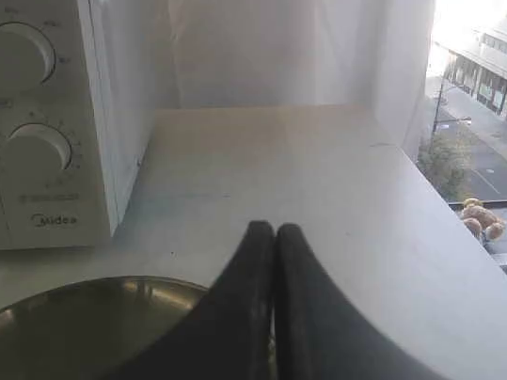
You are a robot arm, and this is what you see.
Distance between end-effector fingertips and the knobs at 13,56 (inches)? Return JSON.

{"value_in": 11.4}

